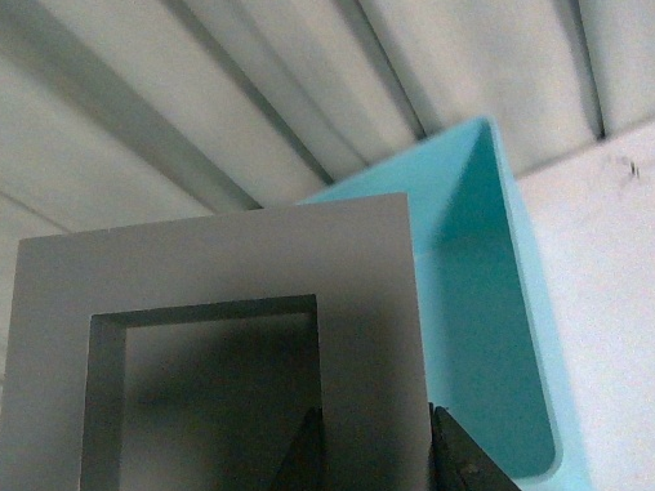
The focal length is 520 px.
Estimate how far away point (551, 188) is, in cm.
41.9
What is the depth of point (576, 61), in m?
0.343
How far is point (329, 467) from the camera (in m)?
0.090
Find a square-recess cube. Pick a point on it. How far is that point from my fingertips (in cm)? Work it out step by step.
Where the fingertips would meet: at (353, 420), depth ≈ 10.0 cm
Square-recess cube: at (175, 347), depth ≈ 11.4 cm
Forward = object depth - fingertip depth = 11.4 - 10.0 = 1.4 cm
Right of the fingertips ≈ -3.8 cm
Down from the fingertips ≈ -1.3 cm
Straight-line distance = √(forward² + right² + down²) = √(1.4² + (-3.8)² + (-1.3)²) = 4.3 cm
